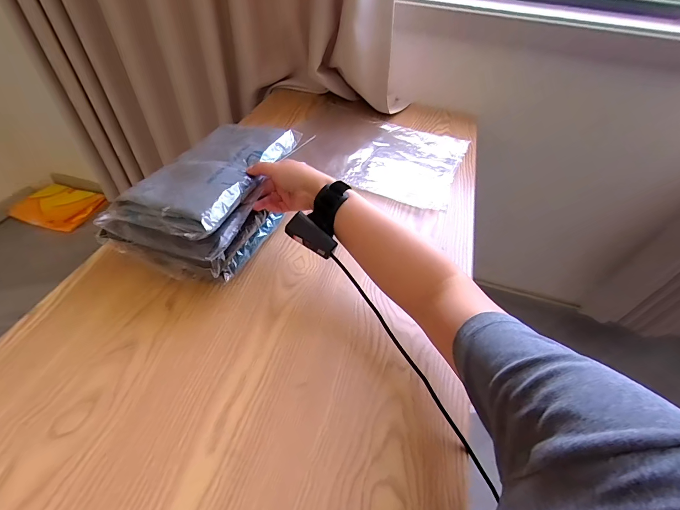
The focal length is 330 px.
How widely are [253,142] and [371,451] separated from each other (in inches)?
17.96

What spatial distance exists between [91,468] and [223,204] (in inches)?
12.55

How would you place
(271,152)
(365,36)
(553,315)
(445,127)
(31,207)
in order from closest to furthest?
(271,152) → (365,36) → (445,127) → (553,315) → (31,207)

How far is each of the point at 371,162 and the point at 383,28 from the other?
308mm

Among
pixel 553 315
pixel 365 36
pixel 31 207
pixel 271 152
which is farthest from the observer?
pixel 31 207

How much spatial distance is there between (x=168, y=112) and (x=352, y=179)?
75.1 cm

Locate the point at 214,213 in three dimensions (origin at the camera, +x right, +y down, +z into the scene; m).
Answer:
(-0.161, -0.054, 0.429)

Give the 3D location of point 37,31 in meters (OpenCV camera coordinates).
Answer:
(-0.885, -0.653, 0.976)

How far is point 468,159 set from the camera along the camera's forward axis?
789 mm

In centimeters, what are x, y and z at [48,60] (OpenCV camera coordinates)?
(-89.4, -59.7, 102.5)

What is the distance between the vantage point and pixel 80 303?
0.47 m

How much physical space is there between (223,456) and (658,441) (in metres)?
0.36

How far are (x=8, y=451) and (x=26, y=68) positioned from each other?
1.92 meters

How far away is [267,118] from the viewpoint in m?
0.86

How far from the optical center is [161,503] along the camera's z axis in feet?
1.07

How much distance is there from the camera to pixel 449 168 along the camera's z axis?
0.75m

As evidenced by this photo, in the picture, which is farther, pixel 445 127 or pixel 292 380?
pixel 445 127

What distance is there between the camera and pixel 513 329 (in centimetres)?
28.8

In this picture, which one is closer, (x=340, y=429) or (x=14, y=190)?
(x=340, y=429)

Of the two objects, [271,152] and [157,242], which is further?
[271,152]

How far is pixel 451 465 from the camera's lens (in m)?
0.37

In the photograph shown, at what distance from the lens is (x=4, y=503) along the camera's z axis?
321 millimetres

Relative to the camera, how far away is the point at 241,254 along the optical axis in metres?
0.50
